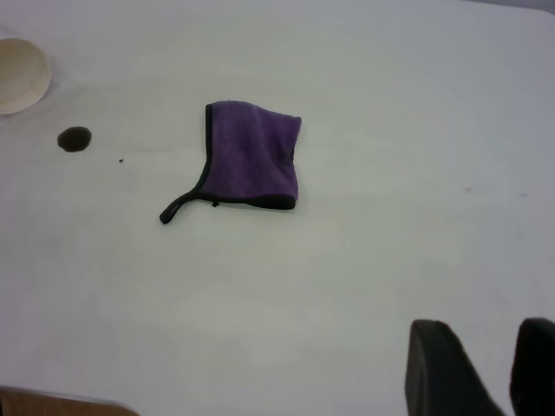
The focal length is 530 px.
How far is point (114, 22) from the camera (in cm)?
68.7
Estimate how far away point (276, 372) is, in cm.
45.8
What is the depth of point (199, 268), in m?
0.508
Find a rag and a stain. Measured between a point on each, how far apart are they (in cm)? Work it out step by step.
Rag: at (252, 155), depth ≈ 56.9 cm
Stain: at (75, 138), depth ≈ 58.7 cm
Offset across the image ≈ 19.7 cm
Depth offset = 58.7 − 56.9 = 1.8 cm
Total distance = √(offset across the image² + depth offset²) = √(19.7² + 1.8²) = 19.8 cm
